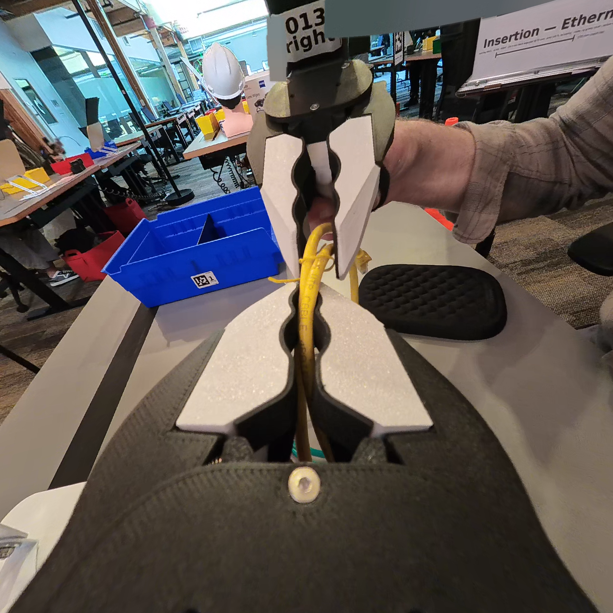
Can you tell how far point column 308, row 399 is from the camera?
~4.1 in.
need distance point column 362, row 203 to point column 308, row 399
~3.9 in.
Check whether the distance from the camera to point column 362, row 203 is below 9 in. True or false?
True.
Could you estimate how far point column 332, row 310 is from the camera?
~4.1 in.
